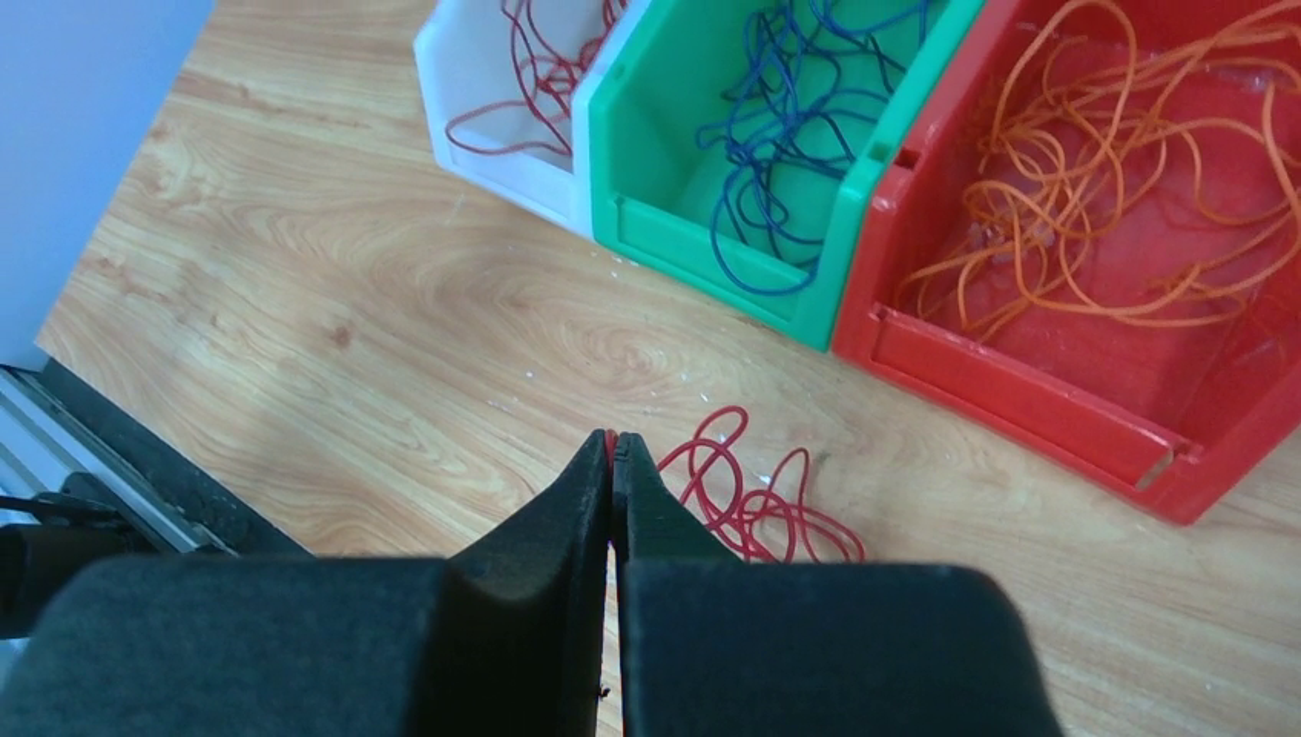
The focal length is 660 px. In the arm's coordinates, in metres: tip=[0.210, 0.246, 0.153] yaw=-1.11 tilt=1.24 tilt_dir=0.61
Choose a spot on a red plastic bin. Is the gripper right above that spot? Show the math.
Red plastic bin: pixel (1180, 410)
Where the gripper would land: (767, 516)
Gap right in the image ≈ 0.144 m
Gap up in the image ≈ 0.028 m
Image right, in the arm's axes = (cos(yaw), sin(yaw)) = (cos(-1.11), sin(-1.11)) = (0.445, -0.896)
Image up, in the arm's axes = (-sin(yaw), cos(yaw)) = (0.896, 0.445)
Move = gap right × image right + gap up × image up = 0.144 × (0.445, -0.896) + 0.028 × (0.896, 0.445) = (0.089, -0.117) m
New position = tip + move = (0.210, 0.246) + (0.089, -0.117) = (0.299, 0.129) m
Length of the move = √(0.089² + (-0.117)²) = 0.147 m
Lined up (within 0.02 m)? 0.147 ≥ 0.02, so no
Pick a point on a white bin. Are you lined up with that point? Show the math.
White bin: pixel (534, 177)
Where the gripper would land: (767, 516)
Gap right in the image ≈ -0.092 m
Gap up in the image ≈ 0.158 m
Image right, in the arm's axes = (cos(yaw), sin(yaw)) = (cos(-1.11), sin(-1.11)) = (0.445, -0.896)
Image up, in the arm's axes = (-sin(yaw), cos(yaw)) = (0.896, 0.445)
Move = gap right × image right + gap up × image up = -0.092 × (0.445, -0.896) + 0.158 × (0.896, 0.445) = (0.101, 0.153) m
New position = tip + move = (0.210, 0.246) + (0.101, 0.153) = (0.311, 0.399) m
Length of the move = √(0.101² + 0.153²) = 0.183 m
Lined up (within 0.02 m)? 0.183 ≥ 0.02, so no
